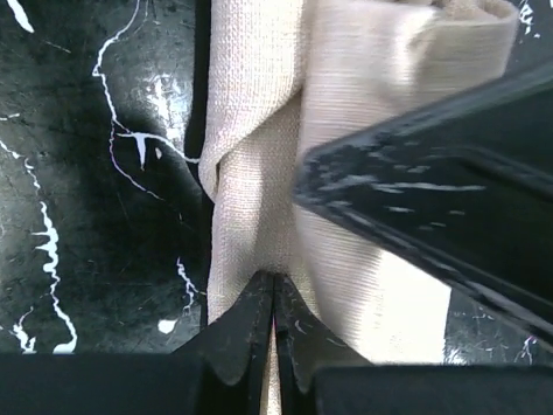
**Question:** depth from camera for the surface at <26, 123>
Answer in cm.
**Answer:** about 11.5 cm

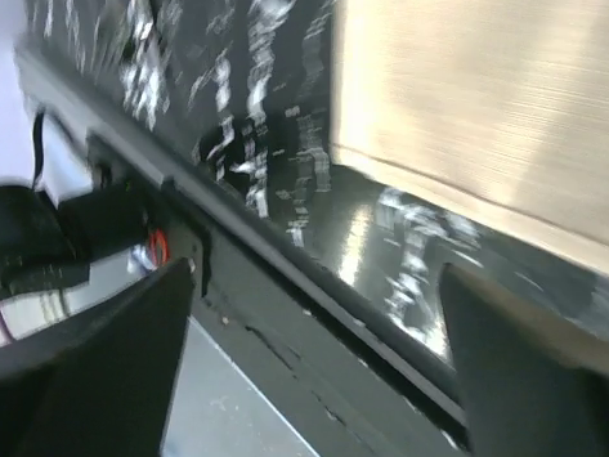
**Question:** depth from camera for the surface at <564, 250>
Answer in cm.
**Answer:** about 18.2 cm

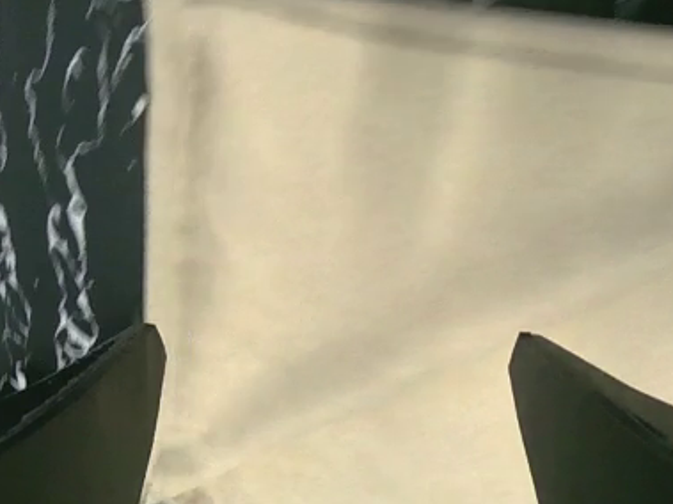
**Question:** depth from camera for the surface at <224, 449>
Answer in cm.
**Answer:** about 32.2 cm

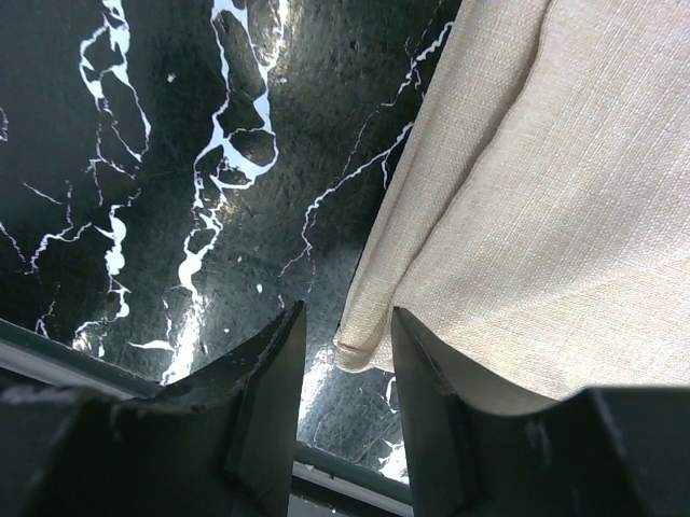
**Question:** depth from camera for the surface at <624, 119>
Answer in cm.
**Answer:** about 13.0 cm

